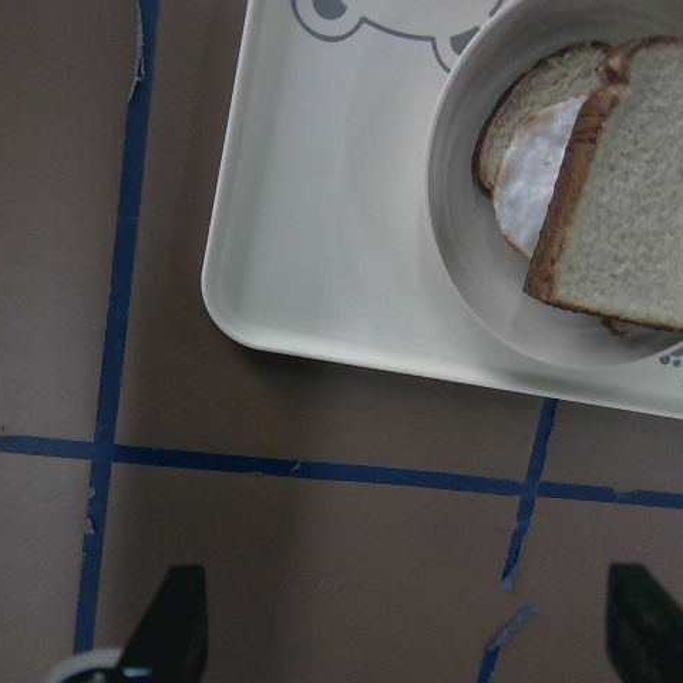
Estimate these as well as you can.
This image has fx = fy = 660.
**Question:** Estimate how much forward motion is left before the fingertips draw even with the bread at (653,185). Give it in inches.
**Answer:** 6.3 in

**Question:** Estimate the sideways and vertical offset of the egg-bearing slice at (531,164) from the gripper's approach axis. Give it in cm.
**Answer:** Right: 7.5 cm, then up: 12.6 cm

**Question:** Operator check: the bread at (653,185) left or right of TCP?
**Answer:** Right

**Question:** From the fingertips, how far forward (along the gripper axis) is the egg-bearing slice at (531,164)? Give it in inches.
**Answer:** 7.0 in

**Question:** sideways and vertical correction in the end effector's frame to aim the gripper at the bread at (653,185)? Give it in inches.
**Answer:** Right: 5.0 in, then up: 4.5 in

